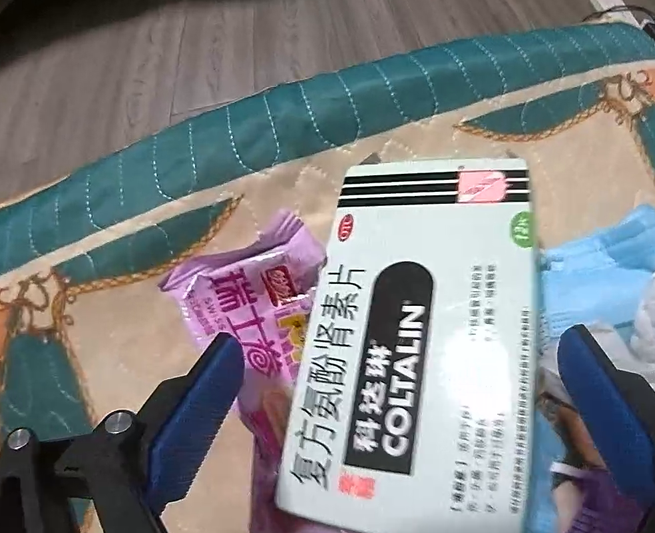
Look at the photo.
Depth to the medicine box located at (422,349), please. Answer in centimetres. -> 11.3 centimetres
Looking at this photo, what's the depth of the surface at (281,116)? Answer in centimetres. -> 17.3 centimetres
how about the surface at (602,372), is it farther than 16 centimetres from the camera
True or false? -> false
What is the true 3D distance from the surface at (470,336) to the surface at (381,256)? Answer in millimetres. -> 40 millimetres
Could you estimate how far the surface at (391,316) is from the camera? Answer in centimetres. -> 12.1 centimetres
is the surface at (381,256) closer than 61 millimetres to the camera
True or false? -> false
